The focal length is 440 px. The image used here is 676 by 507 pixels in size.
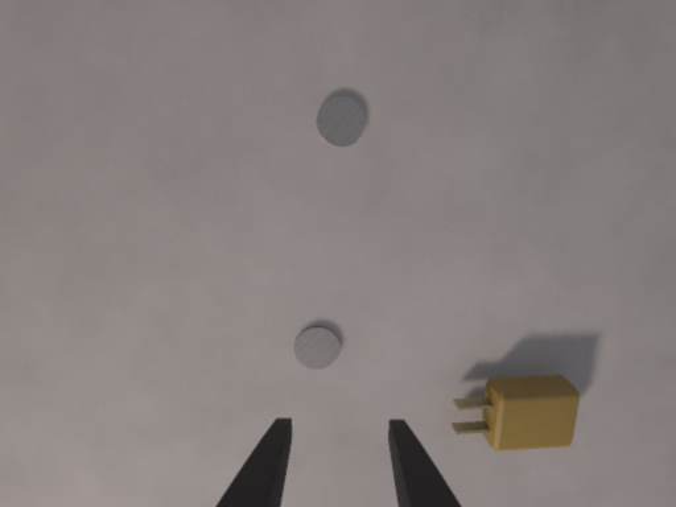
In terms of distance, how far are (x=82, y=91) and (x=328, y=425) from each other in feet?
0.564

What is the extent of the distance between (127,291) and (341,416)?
11.0cm

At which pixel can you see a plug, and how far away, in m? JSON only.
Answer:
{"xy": [523, 412], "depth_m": 0.195}

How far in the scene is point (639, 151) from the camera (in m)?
0.188

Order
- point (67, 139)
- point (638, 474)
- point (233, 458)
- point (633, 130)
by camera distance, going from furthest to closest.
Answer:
point (638, 474), point (233, 458), point (633, 130), point (67, 139)

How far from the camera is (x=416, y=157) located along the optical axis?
0.178 m

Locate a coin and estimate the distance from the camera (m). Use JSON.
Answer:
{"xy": [317, 347], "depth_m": 0.193}

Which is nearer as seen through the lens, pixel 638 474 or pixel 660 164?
pixel 660 164

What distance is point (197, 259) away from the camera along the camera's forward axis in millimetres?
180

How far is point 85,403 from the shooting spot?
0.190m

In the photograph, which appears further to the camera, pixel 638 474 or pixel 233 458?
pixel 638 474

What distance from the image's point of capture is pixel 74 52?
0.156m

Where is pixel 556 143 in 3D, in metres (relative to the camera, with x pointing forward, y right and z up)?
(0.183, 0.091, 0.046)

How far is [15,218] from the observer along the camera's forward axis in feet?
0.553

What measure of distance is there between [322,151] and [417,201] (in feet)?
0.146

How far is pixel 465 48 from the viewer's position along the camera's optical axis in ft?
0.557

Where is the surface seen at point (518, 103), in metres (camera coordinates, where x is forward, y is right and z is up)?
(0.177, 0.073, 0.061)

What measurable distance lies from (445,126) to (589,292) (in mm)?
104

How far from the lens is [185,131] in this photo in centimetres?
16.7
